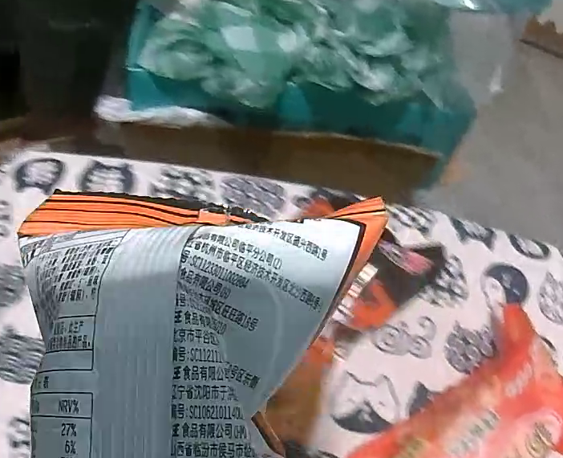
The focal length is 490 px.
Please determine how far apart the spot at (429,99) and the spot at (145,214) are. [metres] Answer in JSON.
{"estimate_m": 0.395}
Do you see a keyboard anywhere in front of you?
No, there isn't one.
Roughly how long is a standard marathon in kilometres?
About 42 kilometres.
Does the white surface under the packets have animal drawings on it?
Yes, it does.
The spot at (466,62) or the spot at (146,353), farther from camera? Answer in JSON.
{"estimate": "spot at (466,62)"}
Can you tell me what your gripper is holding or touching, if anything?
I can't see my gripper in this view, so I can't tell whether it's holding anything.
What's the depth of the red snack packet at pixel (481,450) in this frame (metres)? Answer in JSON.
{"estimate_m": 0.233}
